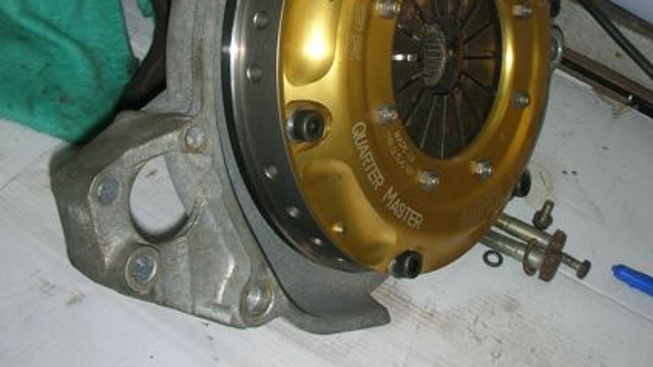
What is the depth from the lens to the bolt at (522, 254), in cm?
58.4
